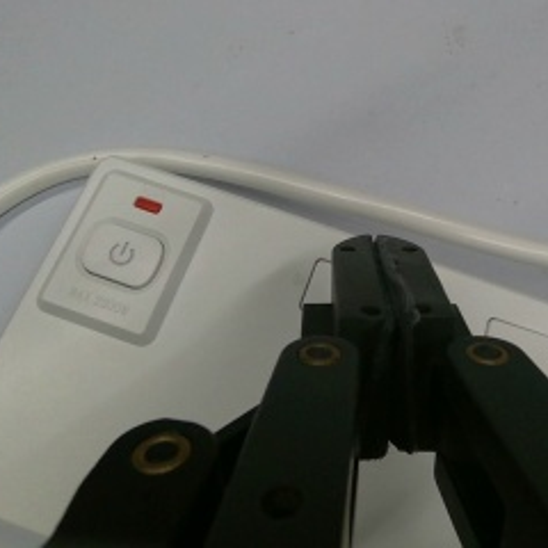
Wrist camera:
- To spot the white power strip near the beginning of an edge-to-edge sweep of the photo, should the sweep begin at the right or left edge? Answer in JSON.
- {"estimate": "left"}
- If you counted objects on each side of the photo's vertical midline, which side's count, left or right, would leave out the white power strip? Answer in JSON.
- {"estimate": "right"}
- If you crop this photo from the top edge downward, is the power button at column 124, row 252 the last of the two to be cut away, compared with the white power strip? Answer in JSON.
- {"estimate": "no"}
